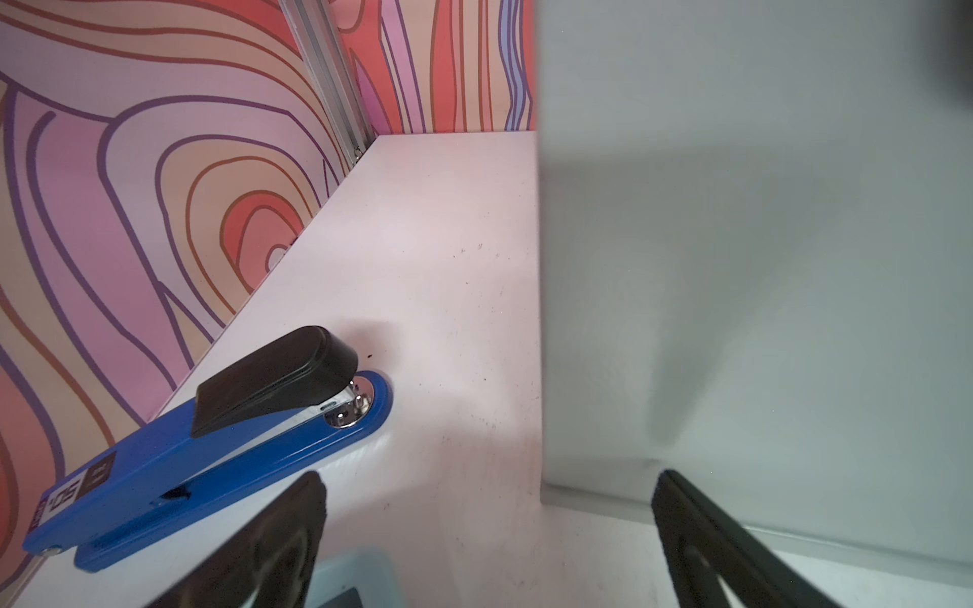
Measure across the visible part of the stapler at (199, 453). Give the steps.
Physical span ≈ 5.4 cm
Edge pixels: (175, 407), (226, 506)
Span in the image = √((226 − 175)² + (506 − 407)²) = 111 px
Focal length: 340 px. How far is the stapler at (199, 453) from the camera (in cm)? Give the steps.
Depth = focal length × physical span / span in the image = 340 × 5.4 / 111 = 16.5 cm
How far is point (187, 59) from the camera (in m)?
0.270
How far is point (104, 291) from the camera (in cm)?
23.3
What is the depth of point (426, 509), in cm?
15.7
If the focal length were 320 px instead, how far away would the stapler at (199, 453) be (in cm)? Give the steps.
Depth = focal length × physical span / span in the image = 320 × 5.4 / 111 = 15.6 cm
